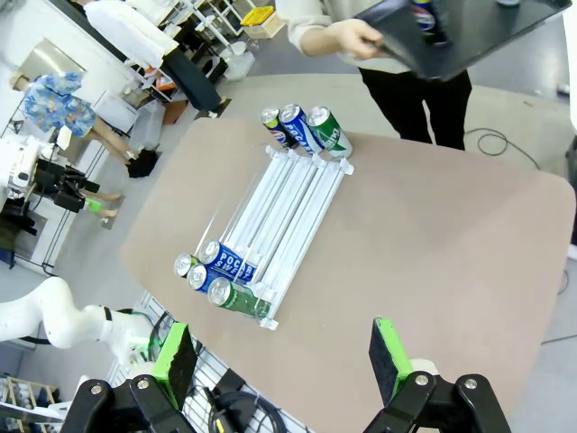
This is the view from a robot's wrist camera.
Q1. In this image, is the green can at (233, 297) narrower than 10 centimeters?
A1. yes

